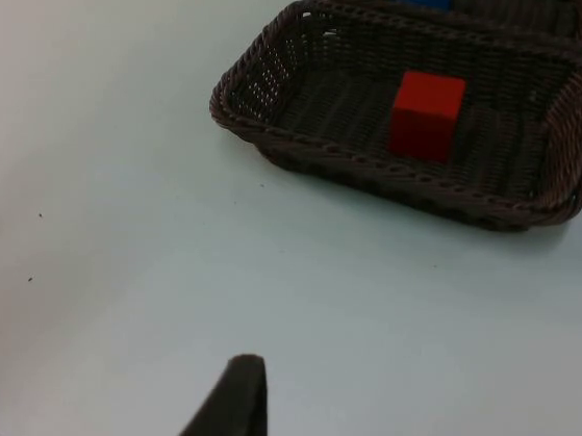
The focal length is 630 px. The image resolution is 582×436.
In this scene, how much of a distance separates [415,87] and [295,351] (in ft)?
0.756

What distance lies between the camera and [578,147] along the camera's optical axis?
0.464m

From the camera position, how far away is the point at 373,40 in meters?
0.584

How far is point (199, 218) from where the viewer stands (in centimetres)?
51.0

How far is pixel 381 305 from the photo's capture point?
1.474 ft

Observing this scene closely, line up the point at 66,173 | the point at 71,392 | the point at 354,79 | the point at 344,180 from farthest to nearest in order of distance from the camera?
the point at 354,79 > the point at 66,173 > the point at 344,180 > the point at 71,392

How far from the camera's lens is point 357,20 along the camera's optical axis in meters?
0.580

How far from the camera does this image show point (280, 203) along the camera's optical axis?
1.695 ft

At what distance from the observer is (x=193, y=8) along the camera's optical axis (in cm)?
71.3

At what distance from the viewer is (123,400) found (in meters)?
0.410

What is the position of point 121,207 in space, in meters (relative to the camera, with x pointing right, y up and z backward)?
(-0.139, 0.008, -0.520)

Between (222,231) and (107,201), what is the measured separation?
0.103 meters

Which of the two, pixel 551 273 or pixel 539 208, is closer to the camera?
pixel 539 208

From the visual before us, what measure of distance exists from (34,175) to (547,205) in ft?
1.343

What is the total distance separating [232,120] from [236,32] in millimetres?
222

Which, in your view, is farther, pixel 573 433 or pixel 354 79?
pixel 354 79

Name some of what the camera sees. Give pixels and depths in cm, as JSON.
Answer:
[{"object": "red cube", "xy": [427, 113], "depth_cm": 48.9}]

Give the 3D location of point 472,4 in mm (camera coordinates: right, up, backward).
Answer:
(190, 224, -674)
